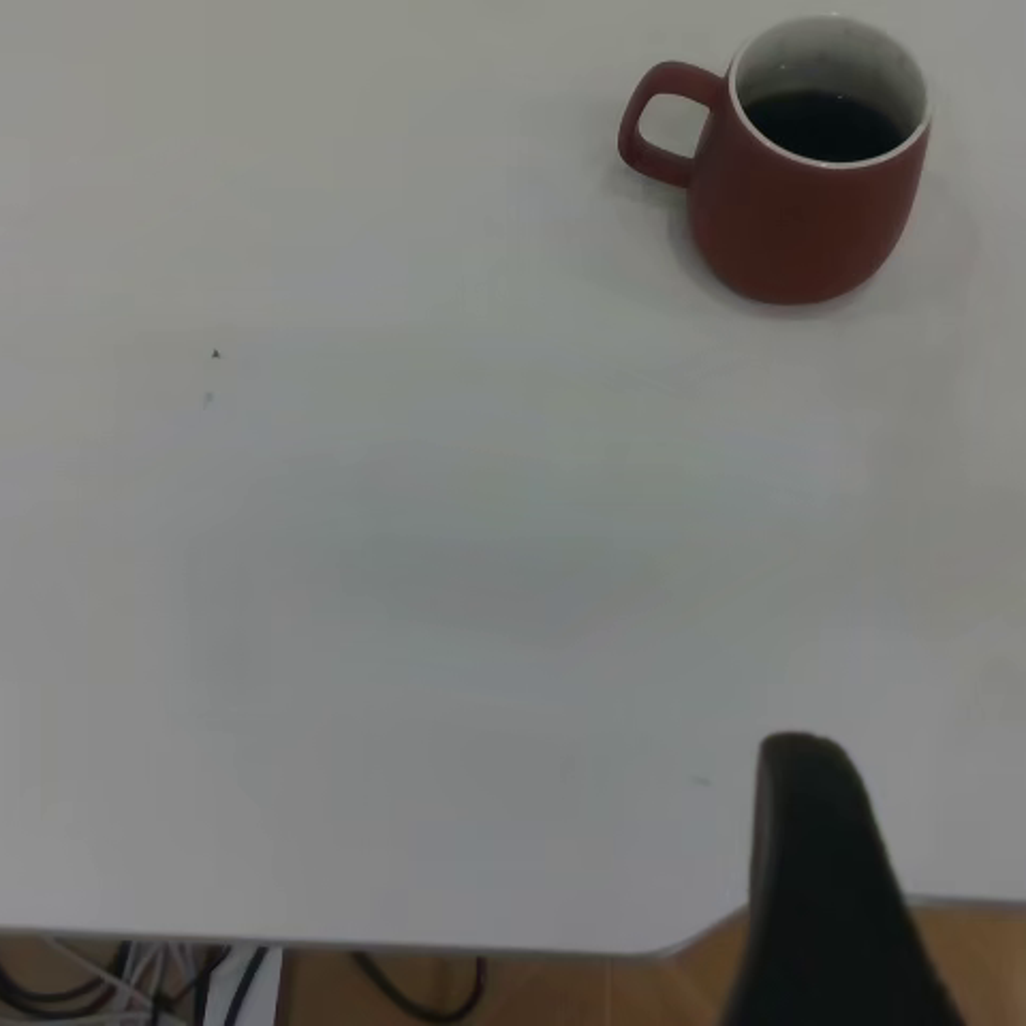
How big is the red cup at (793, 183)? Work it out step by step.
Physical span ≈ 10.6 cm
Edges: (748, 45), (831, 297)
Apparent span = √((831 - 748)² + (297 - 45)²) = 265 px
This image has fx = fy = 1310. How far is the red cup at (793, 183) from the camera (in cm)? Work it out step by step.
Distance from the camera = focal length × physical span / apparent span = 1310 × 10.6 / 265 = 52.4 cm
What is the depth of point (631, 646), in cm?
50.0
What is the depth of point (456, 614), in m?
0.503
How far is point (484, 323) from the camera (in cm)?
56.3
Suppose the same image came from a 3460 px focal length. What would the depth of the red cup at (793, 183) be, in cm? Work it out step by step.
Distance from the camera = focal length × physical span / apparent span = 3460 × 10.6 / 265 = 138.4 cm
